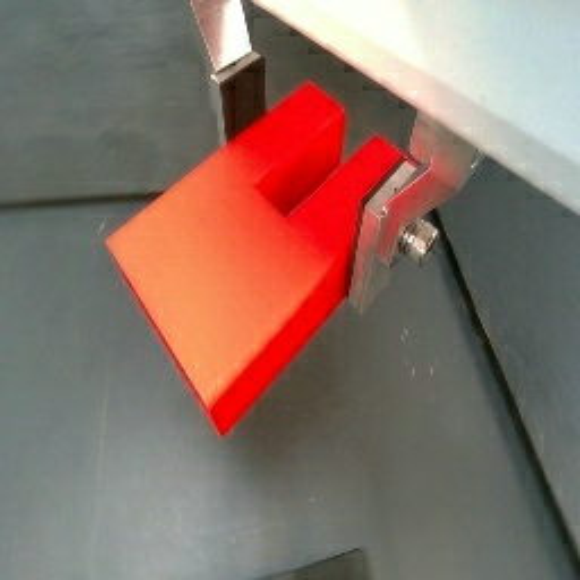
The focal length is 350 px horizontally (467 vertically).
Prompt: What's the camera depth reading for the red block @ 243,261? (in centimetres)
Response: 12.2cm.

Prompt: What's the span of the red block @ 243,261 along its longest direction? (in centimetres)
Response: 10.4cm.

